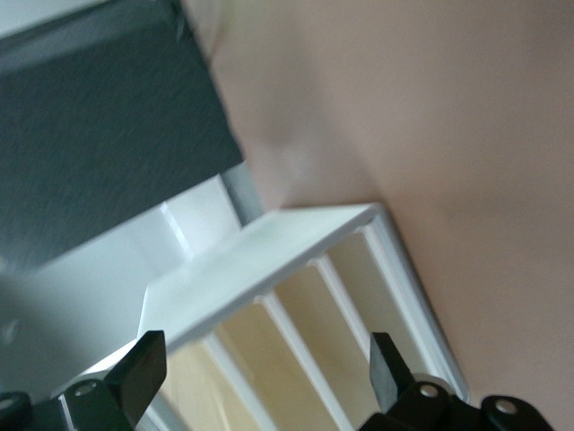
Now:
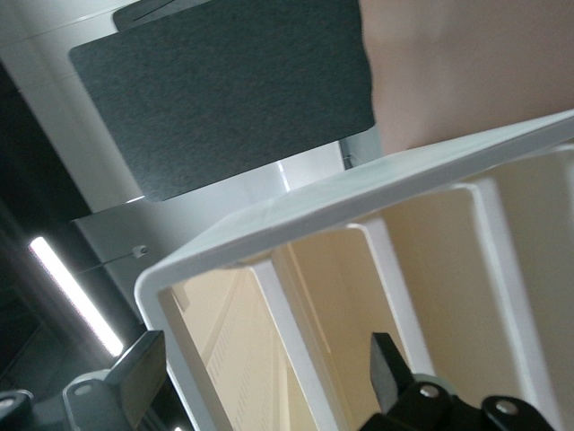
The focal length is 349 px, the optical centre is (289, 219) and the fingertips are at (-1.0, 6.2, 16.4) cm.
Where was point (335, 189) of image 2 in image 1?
[238, 268]
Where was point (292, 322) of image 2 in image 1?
[232, 366]
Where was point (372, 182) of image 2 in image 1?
[262, 269]
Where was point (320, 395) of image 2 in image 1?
[256, 407]
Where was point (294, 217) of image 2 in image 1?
[222, 306]
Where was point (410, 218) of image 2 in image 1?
[289, 281]
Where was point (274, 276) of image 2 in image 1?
[216, 341]
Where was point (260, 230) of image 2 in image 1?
[203, 318]
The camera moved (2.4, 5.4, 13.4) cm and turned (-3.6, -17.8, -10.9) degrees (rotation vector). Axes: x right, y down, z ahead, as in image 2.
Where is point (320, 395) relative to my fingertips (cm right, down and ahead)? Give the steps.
Same point in image 1: (256, 407)
Lens distortion: small
Corrected for the turn = (256, 407) rotated by (3.6, 17.8, 10.9) degrees = (332, 381)
Disparity in y = 381 - 395 = -14 px
Pixels from centre = 381 - 219 = 162 px
Depth = (focal length · move down - pixels from centre · move ahead) / disparity = (349 · 5.4 - 162 · 13.4) / (-14) = (1884.6 - 2170.8) / (-14) = -286.2 / (-14) = 20.4 cm
Right of the camera = (x - centre x) · depth / focal length = (320 - 289) · 20.4 / 349 = 1.8 cm
Down from the camera = (y - centre y) · depth / focal length = (395 - 219) · 20.4 / 349 = 10.3 cm
From the fingertips = (right, down, depth) - fingertips = (1.8, 10.3, 20.4) - (-1.0, 6.2, 16.4) = (2.8, 4.1, 4.0) cm
Between the fingers? no
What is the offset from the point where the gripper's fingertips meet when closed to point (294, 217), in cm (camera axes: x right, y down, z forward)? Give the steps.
Same point in image 1: (222, 306)
Lens distortion: small
Corrected for the turn = (222, 306) rotated by (3.6, 17.8, 10.9) degrees = (318, 278)
Disparity in y = 278 - 217 = 61 px
Pixels from centre = 278 - 219 = 59 px
Depth = (focal length · move down - pixels from centre · move ahead) / disparity = (349 · 5.4 - 59 · 13.4) / 61 = (1884.6 - 790.6) / 61 = 1094 / 61 = 17.9 cm
Right of the camera = (x - centre x) · depth / focal length = (294 - 289) · 17.9 / 349 = 0.3 cm
Down from the camera = (y - centre y) · depth / focal length = (217 - 219) · 17.9 / 349 = -0.1 cm
From the fingertips = (right, down, depth) - fingertips = (0.3, -0.1, 17.9) - (-1.0, 6.2, 16.4) = (1.3, -6.3, 1.5) cm
Between the fingers? no
